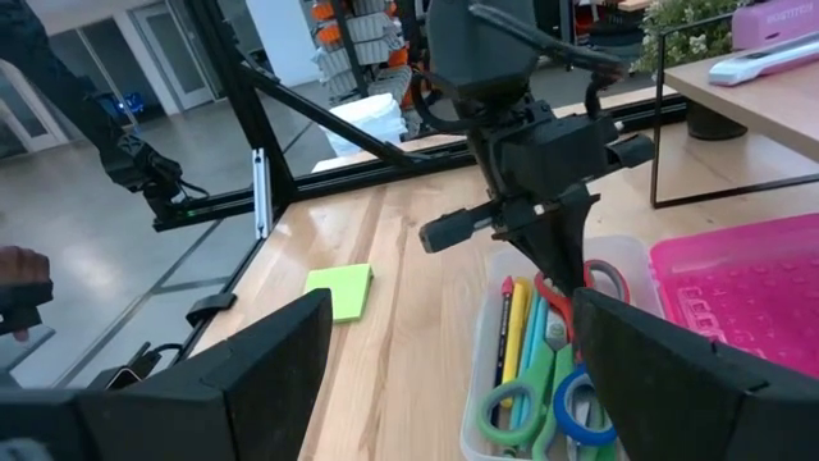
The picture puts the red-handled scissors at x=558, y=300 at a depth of 34 centimetres.
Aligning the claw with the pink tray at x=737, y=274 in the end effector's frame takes 26 centimetres to the right and 10 centimetres down.
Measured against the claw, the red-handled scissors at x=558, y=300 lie right.
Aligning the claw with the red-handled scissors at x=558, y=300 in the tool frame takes 11 centimetres to the right and 12 centimetres down.
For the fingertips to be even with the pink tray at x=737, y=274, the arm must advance 21 centimetres.
